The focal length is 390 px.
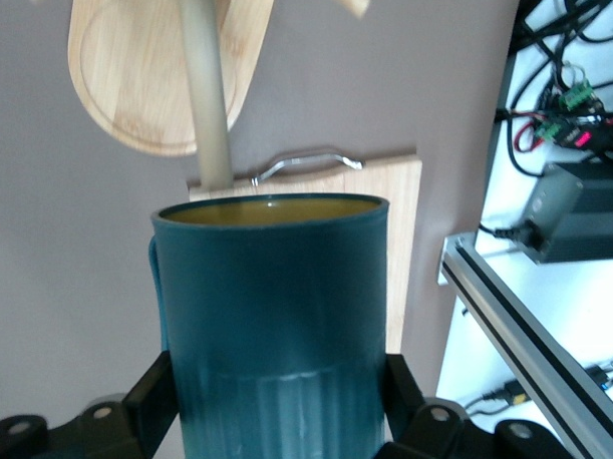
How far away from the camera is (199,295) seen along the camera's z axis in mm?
105

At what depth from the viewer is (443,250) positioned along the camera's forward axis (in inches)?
19.52

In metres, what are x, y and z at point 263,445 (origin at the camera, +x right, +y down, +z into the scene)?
(-0.012, 0.062, 0.111)

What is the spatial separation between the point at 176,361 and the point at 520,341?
364 mm

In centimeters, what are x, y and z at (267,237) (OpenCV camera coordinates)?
(-1.0, 0.2, 9.7)

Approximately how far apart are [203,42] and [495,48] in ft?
0.884

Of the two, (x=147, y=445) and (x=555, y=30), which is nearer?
(x=147, y=445)

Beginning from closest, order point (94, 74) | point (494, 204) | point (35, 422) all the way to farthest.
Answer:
point (35, 422) < point (94, 74) < point (494, 204)

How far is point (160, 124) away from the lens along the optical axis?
1.112ft

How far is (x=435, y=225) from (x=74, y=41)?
40.5 centimetres

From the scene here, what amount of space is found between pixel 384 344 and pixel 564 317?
69.4 centimetres

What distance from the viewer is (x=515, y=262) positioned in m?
0.563

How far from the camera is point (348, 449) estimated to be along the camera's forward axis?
121 mm

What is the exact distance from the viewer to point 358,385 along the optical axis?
4.70 inches

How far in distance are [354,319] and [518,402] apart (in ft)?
2.713

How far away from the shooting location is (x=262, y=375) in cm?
10.6

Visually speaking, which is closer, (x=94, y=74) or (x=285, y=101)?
(x=94, y=74)

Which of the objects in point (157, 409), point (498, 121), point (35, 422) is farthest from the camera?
point (498, 121)

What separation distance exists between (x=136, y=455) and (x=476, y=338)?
2.162 ft

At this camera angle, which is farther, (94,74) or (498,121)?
(498,121)

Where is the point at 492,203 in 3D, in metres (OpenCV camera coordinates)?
(0.236, -0.033, 0.492)

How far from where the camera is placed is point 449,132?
0.409 metres

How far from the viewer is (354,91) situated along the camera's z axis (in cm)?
36.6
